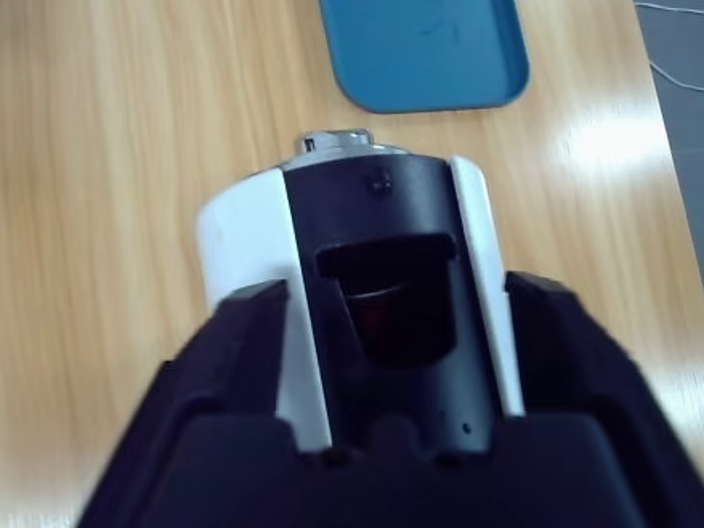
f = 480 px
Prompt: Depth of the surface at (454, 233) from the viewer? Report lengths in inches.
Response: Roughly 5.1 inches.

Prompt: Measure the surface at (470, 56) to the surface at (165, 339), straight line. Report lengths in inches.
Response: Roughly 12.8 inches.

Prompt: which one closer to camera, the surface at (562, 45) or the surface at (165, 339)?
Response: The surface at (165, 339).

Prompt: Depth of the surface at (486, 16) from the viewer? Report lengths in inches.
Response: Roughly 16.4 inches.

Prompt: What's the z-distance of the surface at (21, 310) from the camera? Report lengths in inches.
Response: Roughly 12.1 inches.

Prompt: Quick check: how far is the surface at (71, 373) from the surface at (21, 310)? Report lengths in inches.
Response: Roughly 1.9 inches.

